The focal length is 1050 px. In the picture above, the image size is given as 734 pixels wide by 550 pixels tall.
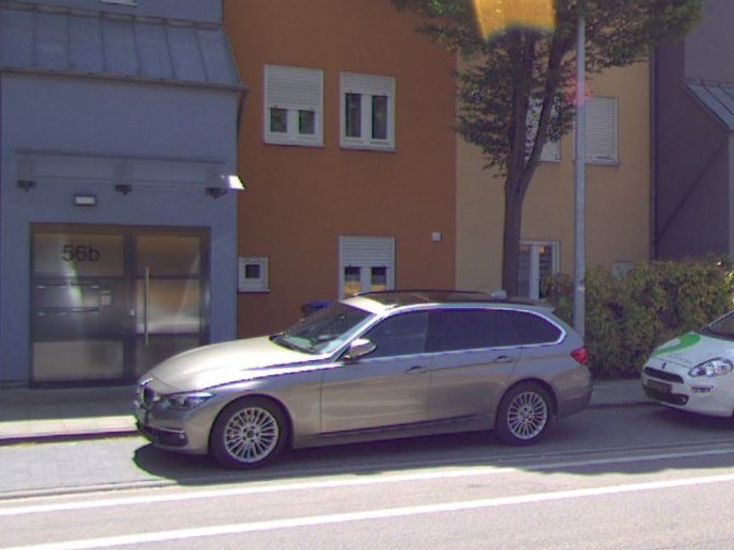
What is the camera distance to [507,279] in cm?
1652

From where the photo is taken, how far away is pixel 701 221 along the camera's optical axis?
18.3 meters

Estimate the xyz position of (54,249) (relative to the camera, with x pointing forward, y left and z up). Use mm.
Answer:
(14847, 3884, 318)

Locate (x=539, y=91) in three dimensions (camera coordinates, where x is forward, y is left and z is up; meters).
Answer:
(16.20, -2.68, 2.76)

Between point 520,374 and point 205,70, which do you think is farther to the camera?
point 205,70

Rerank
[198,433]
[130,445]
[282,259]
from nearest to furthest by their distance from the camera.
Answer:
[198,433] < [130,445] < [282,259]

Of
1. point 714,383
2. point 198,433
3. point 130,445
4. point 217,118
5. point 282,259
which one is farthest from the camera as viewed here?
point 282,259

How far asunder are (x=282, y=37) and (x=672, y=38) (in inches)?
283

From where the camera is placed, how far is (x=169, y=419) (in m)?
9.72

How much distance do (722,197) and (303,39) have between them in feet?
25.0

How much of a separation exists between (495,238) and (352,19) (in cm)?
472

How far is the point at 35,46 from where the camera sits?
15.0 metres

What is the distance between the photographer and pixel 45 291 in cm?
1479

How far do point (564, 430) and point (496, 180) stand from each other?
6.14 m

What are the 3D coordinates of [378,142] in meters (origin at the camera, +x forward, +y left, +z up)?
(18.55, -0.25, 2.20)

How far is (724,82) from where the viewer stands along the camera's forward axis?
19213mm

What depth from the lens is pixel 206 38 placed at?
1621cm

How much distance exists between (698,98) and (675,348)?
797cm

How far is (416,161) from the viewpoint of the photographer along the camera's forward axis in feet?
61.8

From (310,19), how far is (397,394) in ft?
31.7

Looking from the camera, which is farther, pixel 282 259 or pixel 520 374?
pixel 282 259

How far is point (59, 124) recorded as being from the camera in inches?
582
